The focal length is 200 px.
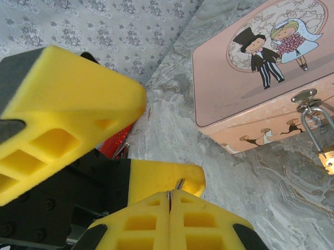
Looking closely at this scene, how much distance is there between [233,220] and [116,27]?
2.028ft

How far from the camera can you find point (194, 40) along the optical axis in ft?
1.809

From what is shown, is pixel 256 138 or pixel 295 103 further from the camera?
pixel 256 138

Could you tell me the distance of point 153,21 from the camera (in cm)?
62.7

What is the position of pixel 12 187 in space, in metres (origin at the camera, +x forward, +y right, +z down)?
(0.066, -0.051, 0.021)

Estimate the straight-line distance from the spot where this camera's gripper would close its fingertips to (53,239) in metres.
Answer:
0.067

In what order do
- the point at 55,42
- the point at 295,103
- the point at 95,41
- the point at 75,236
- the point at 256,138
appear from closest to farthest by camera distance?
the point at 75,236, the point at 295,103, the point at 256,138, the point at 55,42, the point at 95,41

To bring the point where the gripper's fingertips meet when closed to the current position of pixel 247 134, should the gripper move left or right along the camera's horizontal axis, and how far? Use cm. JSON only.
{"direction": "right", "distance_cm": 10.0}

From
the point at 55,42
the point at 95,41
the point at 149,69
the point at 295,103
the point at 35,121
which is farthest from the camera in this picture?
the point at 149,69

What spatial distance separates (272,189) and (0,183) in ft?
0.863

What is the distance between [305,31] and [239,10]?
0.307 metres

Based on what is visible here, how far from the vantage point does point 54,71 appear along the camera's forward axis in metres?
0.064

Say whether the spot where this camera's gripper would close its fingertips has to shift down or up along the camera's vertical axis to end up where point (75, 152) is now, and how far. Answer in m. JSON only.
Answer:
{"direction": "up", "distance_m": 0.026}

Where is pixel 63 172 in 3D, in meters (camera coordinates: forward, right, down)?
(0.126, -0.065, 0.030)

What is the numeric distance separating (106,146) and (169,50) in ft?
1.271

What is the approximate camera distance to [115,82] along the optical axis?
0.228 feet

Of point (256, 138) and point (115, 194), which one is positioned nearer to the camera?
point (115, 194)

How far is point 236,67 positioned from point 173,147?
19.6 centimetres

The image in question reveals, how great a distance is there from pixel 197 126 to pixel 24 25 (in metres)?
0.483

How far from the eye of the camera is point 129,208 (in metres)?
0.075

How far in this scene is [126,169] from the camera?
157 millimetres

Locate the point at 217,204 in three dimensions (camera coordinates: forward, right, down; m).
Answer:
(0.284, 0.069, 0.111)

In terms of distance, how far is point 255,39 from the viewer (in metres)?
0.270

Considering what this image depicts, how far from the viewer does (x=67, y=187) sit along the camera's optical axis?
125 millimetres

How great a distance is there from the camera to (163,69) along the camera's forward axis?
1.935ft

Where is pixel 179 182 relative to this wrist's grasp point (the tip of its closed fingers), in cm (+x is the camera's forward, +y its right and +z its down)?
(3.5, 0.6, 0.1)
